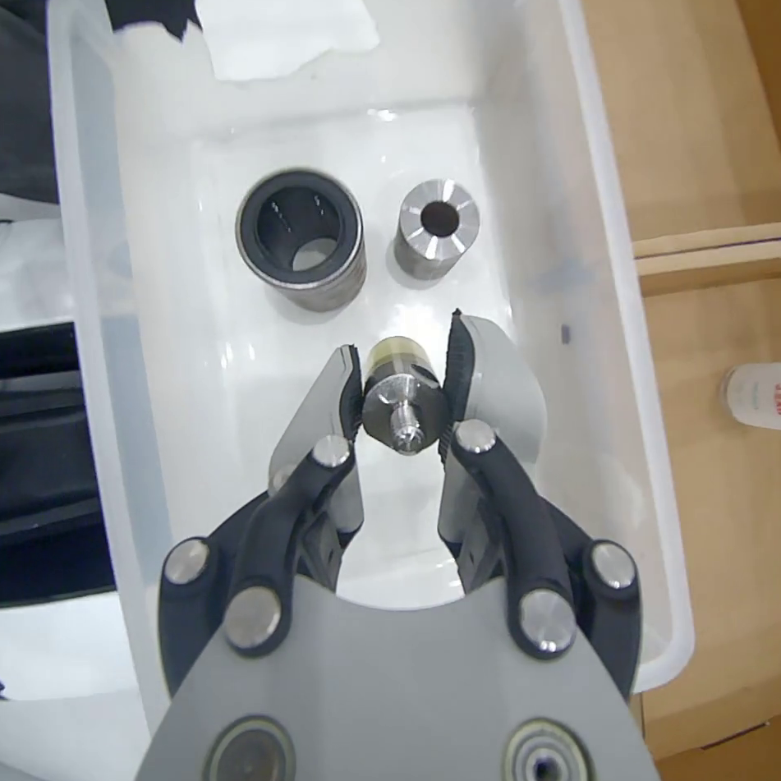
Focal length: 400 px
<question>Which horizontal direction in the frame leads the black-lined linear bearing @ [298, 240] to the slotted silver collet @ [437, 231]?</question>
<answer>right</answer>
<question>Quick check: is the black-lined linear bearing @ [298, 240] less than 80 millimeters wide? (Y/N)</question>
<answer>Y</answer>
